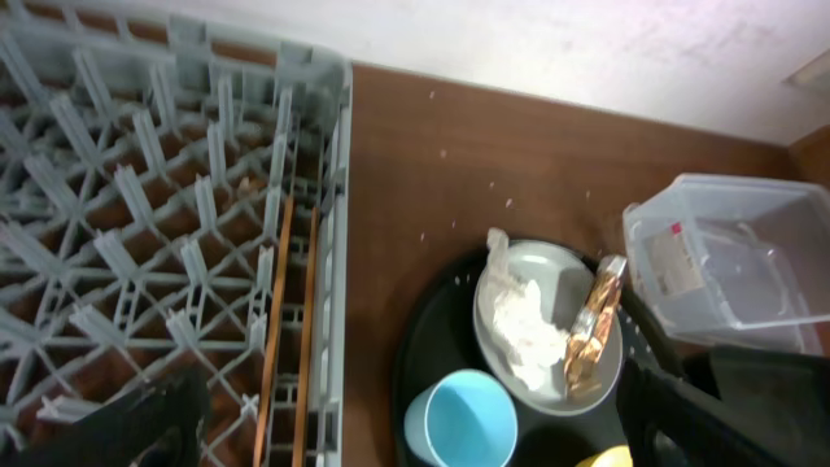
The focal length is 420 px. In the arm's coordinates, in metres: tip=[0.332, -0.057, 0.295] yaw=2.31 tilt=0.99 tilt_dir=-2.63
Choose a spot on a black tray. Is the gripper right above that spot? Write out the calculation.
Black tray: at (560, 440)
Where the gripper would land: (297, 437)
Error right in the image ≈ 0.263 m
Error up in the image ≈ 0.005 m
Image right, in the arm's axes = (cos(yaw), sin(yaw)) = (cos(2.31), sin(2.31)) = (-0.674, 0.739)
Image up, in the arm's axes = (-sin(yaw), cos(yaw)) = (-0.739, -0.674)
Move = error right × image right + error up × image up = 0.263 × (-0.674, 0.739) + 0.005 × (-0.739, -0.674) = (-0.181, 0.191) m
Goal = tip + move = (0.332, -0.057) + (-0.181, 0.191) = (0.151, 0.134) m
Length of the move = √((-0.181)² + 0.191²) = 0.263 m
Lined up (within 0.02 m)? 0.263 ≥ 0.02, so no
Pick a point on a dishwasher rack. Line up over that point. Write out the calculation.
Dishwasher rack: at (177, 114)
Where the gripper would land: (297, 437)
Error right in the image ≈ -0.161 m
Error up in the image ≈ 0.290 m
Image right, in the arm's axes = (cos(yaw), sin(yaw)) = (cos(2.31), sin(2.31)) = (-0.674, 0.739)
Image up, in the arm's axes = (-sin(yaw), cos(yaw)) = (-0.739, -0.674)
Move = error right × image right + error up × image up = -0.161 × (-0.674, 0.739) + 0.290 × (-0.739, -0.674) = (-0.106, -0.314) m
Goal = tip + move = (0.332, -0.057) + (-0.106, -0.314) = (0.226, -0.371) m
Length of the move = √((-0.106)² + (-0.314)²) = 0.331 m
Lined up already (within 0.02 m)? 0.331 ≥ 0.02, so no
